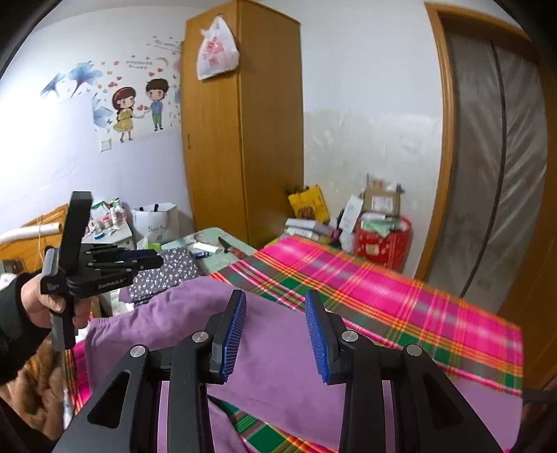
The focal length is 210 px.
Operator: How far is point (208, 231) from where the picture was taken? Roughly is fine. Don't use digits.
Robot: Forty-two inches
Operator: Please tell me the depth of point (379, 224) as seen from the camera. Roughly is fine. Don't use digits.
Robot: Forty-one inches
Operator: I'd like the distance from the camera to point (304, 373). Roughly is fine. Don't use digits.
Robot: Eleven inches
Operator: Is point (352, 237) more than 90 inches from where the picture was taken? (yes/no)
Robot: No
